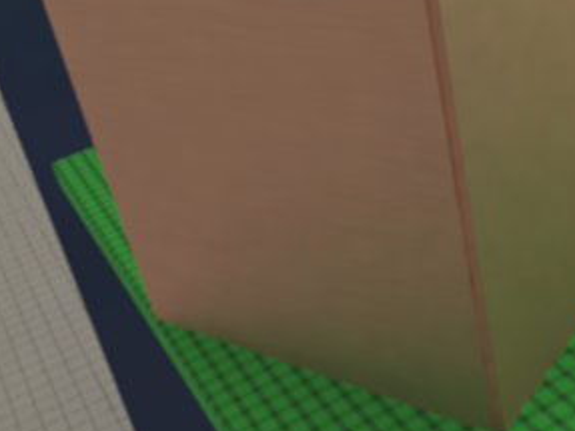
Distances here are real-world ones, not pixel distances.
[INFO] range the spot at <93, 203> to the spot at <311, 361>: 37.3 cm
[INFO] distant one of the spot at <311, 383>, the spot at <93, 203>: the spot at <93, 203>
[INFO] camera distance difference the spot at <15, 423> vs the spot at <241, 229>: 133.2 cm
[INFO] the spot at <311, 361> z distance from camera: 68.6 cm
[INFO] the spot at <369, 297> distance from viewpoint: 60.9 cm
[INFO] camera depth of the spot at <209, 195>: 65.6 cm
